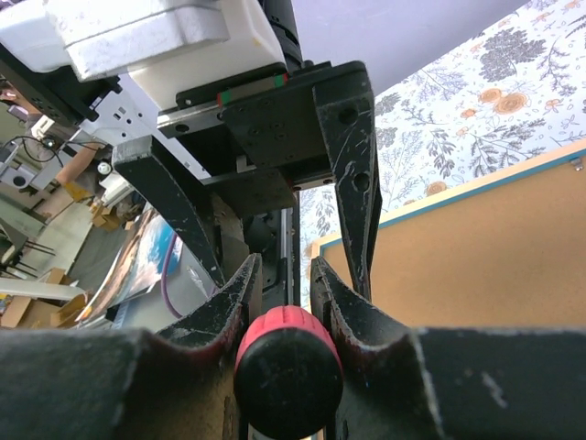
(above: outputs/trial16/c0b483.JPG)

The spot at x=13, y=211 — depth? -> From the look of it, the spot at x=13, y=211 is 5012 millimeters from the camera.
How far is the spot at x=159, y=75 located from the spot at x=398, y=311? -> Taking depth into account, the spot at x=159, y=75 and the spot at x=398, y=311 are 354 millimeters apart.
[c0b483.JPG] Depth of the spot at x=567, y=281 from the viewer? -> From where the picture was taken, the spot at x=567, y=281 is about 318 millimeters away.
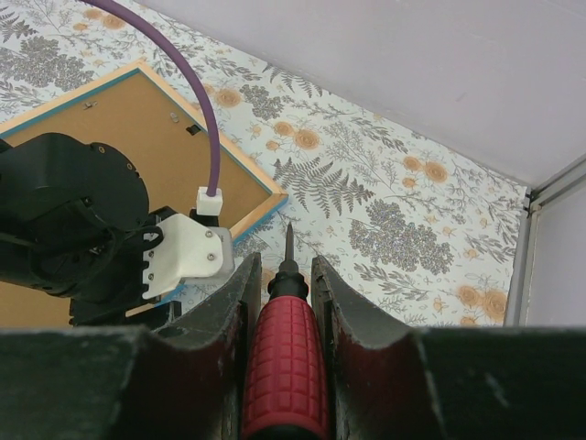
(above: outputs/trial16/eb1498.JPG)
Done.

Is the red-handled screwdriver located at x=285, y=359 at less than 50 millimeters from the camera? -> No
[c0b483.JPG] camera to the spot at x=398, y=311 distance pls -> The spot at x=398, y=311 appears at a camera distance of 405 millimeters.
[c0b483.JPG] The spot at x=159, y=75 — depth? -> The depth of the spot at x=159, y=75 is 143 millimeters.
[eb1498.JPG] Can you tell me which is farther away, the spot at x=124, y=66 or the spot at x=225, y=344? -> Of the spot at x=124, y=66 and the spot at x=225, y=344, the one sitting further away is the spot at x=124, y=66.
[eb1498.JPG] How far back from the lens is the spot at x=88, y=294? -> In camera coordinates, the spot at x=88, y=294 has a depth of 260 millimeters.
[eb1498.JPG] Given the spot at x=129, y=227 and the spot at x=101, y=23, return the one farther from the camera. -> Of the spot at x=129, y=227 and the spot at x=101, y=23, the one with the larger depth is the spot at x=101, y=23.
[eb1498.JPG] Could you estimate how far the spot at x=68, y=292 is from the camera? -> Along the camera's viewing axis, the spot at x=68, y=292 is 246 millimeters out.
